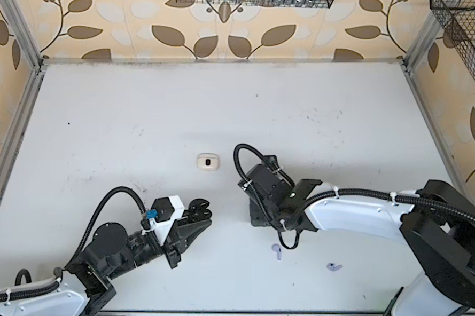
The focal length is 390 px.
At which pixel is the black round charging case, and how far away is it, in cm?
(197, 211), 73.6 cm
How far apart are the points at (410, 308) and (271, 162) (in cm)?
34.3
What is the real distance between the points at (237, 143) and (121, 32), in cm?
58.5
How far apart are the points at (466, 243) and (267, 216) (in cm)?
30.9
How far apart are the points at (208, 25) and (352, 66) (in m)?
0.473
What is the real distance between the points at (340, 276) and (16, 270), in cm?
65.7
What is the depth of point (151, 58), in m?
1.254
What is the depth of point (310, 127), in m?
1.073
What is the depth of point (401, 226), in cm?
47.6
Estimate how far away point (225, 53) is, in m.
1.243
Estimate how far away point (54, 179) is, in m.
0.981
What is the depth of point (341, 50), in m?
1.235
